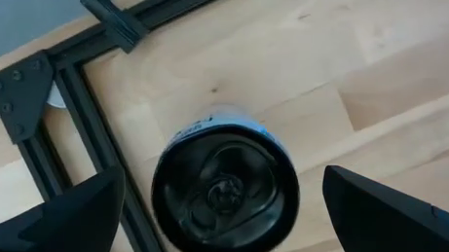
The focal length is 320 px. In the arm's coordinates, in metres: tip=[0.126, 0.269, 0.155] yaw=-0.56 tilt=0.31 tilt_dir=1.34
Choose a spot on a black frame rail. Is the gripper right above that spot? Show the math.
Black frame rail: pixel (88, 112)
Spot straight below the gripper: (221, 174)
Offset right in the image ≈ -0.115 m
Offset up in the image ≈ 0.022 m
Image right, in the arm's axes = (cos(yaw), sin(yaw)) = (cos(-0.56), sin(-0.56)) = (0.847, -0.531)
Image up, in the arm's axes = (-sin(yaw), cos(yaw)) = (0.531, 0.847)
Move = offset right × image right + offset up × image up = -0.115 × (0.847, -0.531) + 0.022 × (0.531, 0.847) = (-0.086, 0.080) m
New position = tip + move = (0.126, 0.269) + (-0.086, 0.080) = (0.040, 0.349) m
Length of the move = √((-0.086)² + 0.080²) = 0.117 m
Lined up (within 0.02 m)? 0.117 ≥ 0.02, so no
